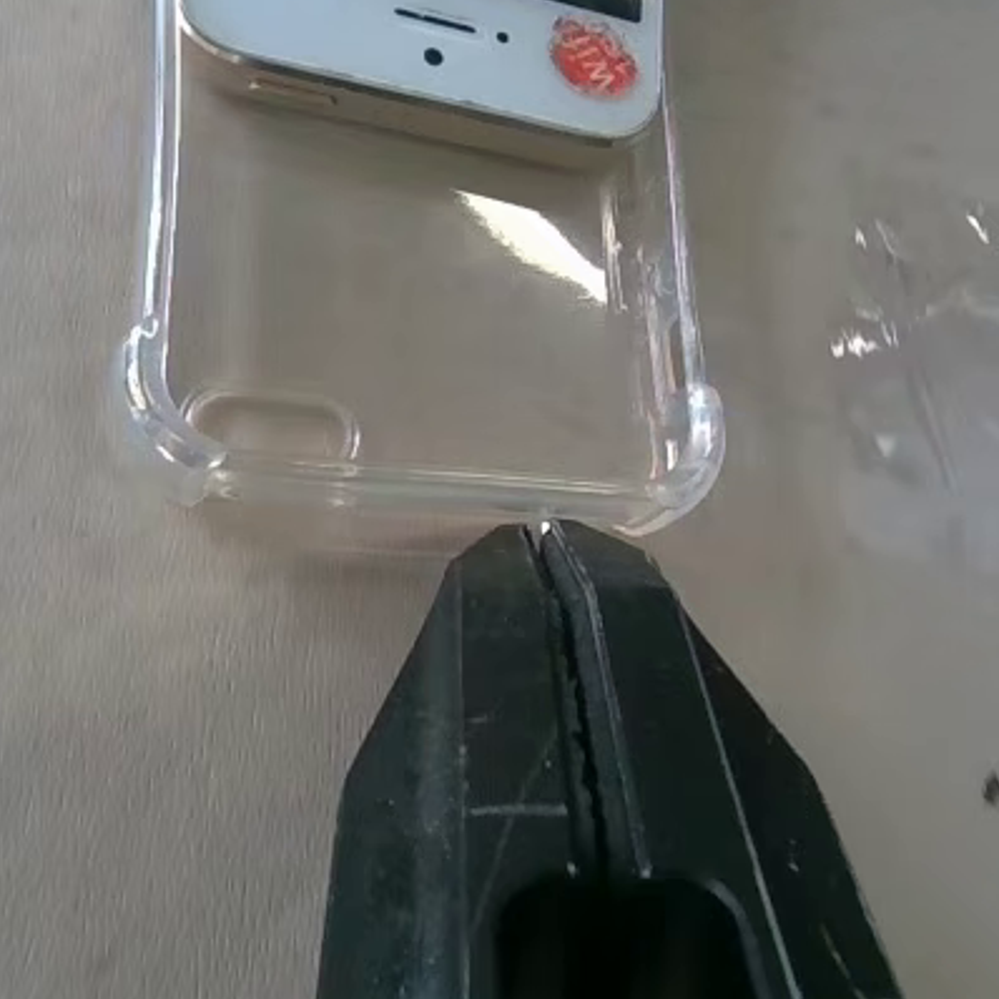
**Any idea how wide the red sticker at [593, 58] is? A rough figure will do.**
1 cm.

